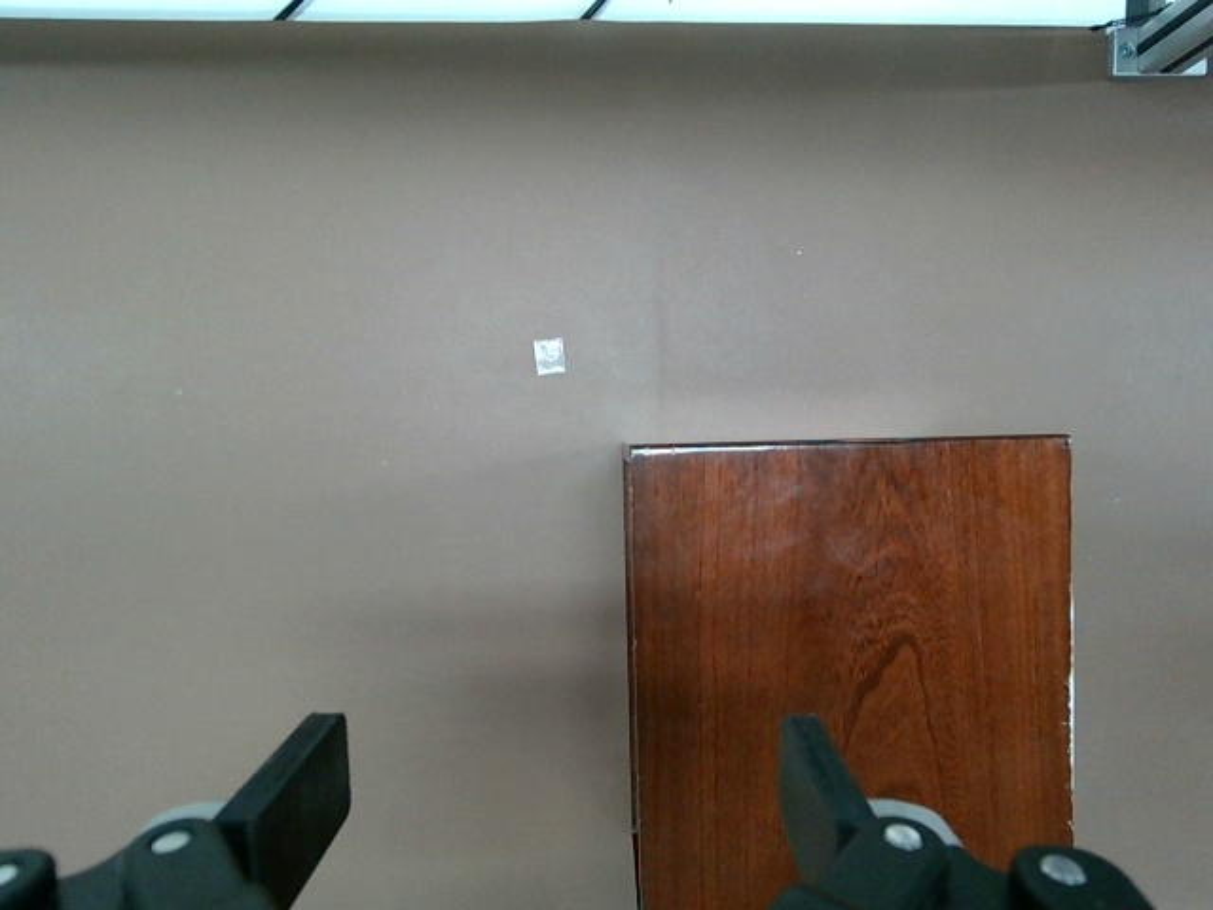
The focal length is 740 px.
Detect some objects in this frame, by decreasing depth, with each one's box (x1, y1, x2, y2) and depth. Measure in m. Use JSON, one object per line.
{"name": "small white paper square", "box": [533, 337, 565, 375], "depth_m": 0.625}
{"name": "brown wooden box", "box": [625, 436, 1071, 910], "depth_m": 0.424}

